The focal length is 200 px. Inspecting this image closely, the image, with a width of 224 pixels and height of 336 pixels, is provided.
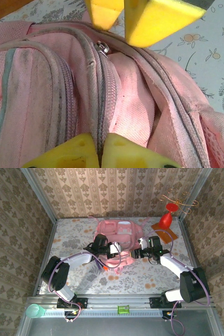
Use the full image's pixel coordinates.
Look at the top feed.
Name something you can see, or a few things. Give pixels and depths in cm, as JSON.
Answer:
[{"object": "zip slider", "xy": [103, 48], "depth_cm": 11.8}, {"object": "bag", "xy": [35, 92], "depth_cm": 11.6}]

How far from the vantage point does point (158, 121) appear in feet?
0.375

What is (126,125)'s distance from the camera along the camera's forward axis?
0.100 m

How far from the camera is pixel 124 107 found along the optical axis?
0.103 meters

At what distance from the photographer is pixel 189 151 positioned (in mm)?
104

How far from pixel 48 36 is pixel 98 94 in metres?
0.076

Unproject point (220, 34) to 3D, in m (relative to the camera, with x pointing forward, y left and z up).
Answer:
(0.258, -0.139, 0.064)

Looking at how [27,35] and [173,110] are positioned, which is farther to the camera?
[27,35]

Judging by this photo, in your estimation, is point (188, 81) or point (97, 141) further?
point (188, 81)

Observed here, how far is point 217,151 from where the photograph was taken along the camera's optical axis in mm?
116

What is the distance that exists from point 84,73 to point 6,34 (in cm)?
11.7

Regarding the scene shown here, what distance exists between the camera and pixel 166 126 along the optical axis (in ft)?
0.357

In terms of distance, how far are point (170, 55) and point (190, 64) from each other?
28mm

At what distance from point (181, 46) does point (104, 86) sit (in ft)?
0.658

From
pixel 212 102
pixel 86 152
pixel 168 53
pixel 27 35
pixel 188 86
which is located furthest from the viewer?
pixel 168 53

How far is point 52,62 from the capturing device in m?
0.115

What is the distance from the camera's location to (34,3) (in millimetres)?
407

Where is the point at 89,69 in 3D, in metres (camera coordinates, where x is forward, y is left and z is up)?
(0.099, 0.012, 0.007)
